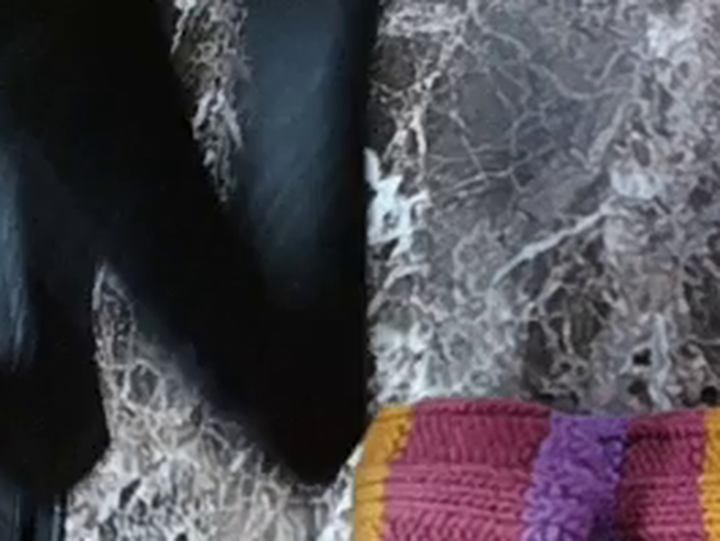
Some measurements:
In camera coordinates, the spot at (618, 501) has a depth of 9.3 cm.
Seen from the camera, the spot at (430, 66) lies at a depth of 16.4 cm.
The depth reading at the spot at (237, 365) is 7.0 cm.
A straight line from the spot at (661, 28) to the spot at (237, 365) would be 9.4 cm long.
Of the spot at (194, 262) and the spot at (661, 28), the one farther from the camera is the spot at (661, 28).
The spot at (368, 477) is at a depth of 10.0 cm.
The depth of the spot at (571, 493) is 9.1 cm.
